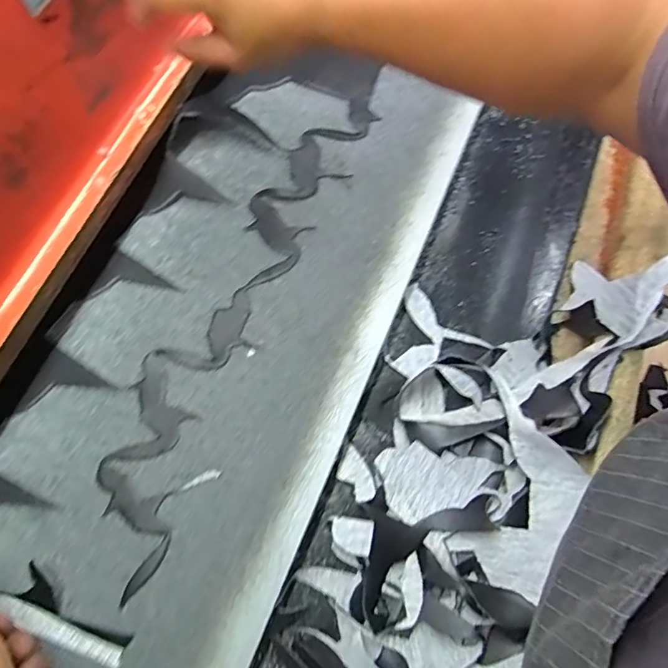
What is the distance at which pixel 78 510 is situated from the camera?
16.30 inches

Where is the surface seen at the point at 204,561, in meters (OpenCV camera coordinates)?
(-0.107, 0.187, 0.407)

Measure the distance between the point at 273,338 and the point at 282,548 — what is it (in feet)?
0.61

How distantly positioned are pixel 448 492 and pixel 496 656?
0.408 feet

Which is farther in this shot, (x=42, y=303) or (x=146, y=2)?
(x=42, y=303)

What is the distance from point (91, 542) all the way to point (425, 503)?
0.923 ft

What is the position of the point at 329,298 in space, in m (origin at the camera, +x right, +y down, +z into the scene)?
(-0.004, -0.035, 0.489)

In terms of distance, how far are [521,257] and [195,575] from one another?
0.44m

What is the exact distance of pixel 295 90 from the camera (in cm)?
57.9

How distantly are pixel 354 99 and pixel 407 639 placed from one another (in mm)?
547

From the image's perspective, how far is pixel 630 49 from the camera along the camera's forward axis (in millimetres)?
278

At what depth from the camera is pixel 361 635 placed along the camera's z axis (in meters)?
0.40

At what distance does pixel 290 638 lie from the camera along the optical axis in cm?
40.8

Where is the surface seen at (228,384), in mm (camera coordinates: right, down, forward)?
(-97, 47, 457)

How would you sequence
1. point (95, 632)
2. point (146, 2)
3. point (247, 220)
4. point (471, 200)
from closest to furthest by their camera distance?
point (146, 2) → point (95, 632) → point (247, 220) → point (471, 200)

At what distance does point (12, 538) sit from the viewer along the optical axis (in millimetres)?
411

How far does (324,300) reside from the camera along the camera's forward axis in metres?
0.49

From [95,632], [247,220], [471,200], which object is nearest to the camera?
[95,632]

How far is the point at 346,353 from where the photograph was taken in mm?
470

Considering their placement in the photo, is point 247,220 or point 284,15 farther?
point 247,220

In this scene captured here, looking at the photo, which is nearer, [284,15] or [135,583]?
[284,15]

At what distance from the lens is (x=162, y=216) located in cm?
51.4

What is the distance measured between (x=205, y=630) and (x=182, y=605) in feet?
0.09
